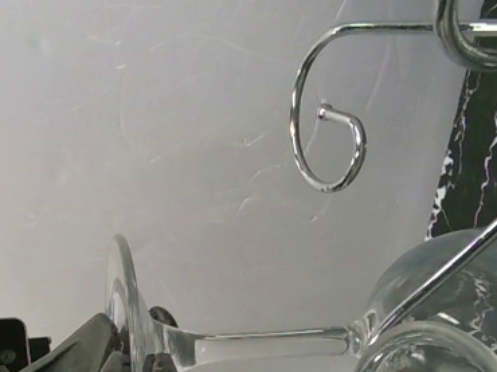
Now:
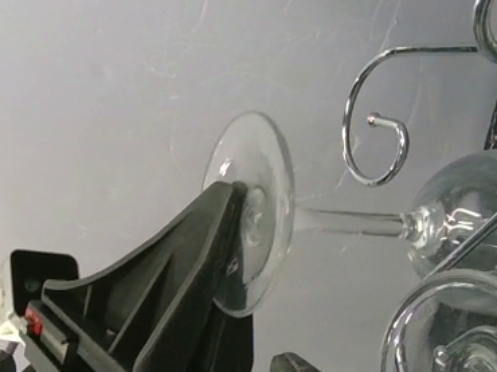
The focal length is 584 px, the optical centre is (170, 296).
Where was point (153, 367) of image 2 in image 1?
moved
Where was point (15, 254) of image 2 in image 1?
moved
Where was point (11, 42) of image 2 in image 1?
out of view
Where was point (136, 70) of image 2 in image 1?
[76, 39]
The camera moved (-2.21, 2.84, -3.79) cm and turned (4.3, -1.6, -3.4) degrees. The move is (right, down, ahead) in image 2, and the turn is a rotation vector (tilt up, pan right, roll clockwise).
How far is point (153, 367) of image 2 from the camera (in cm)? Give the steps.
Match in image 1: it moved, so can't triangulate
Depth ≈ 21.3 cm
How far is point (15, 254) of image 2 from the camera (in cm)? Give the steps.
Match in image 1: it moved, so can't triangulate
Depth ≈ 31.7 cm
